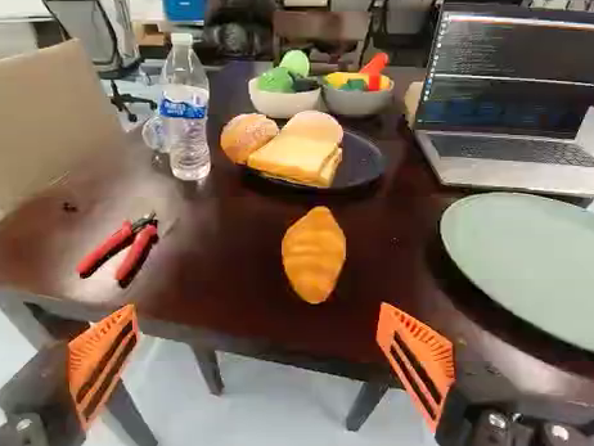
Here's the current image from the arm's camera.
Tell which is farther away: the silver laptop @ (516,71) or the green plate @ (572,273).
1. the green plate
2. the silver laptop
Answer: 2
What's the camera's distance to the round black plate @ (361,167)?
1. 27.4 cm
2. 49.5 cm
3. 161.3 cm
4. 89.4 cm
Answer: 2
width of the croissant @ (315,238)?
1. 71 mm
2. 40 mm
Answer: 1
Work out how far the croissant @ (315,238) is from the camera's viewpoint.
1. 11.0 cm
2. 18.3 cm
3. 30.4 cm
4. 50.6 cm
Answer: 3
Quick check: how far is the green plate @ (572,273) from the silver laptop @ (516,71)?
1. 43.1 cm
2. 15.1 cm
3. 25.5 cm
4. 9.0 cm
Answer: 1
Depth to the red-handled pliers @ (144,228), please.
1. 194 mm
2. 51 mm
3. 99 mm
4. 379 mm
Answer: 4
